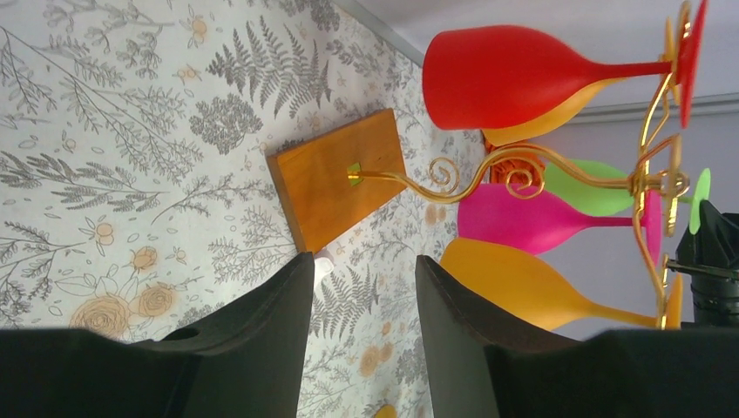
From the camera's viewpoint, the farther of pixel (467, 377) and pixel (321, 246) is pixel (321, 246).
Pixel (364, 229) and pixel (321, 246) sit about 0.102 metres from each other.
From the camera's viewpoint, the farther of pixel (72, 203) and pixel (370, 114) is pixel (370, 114).
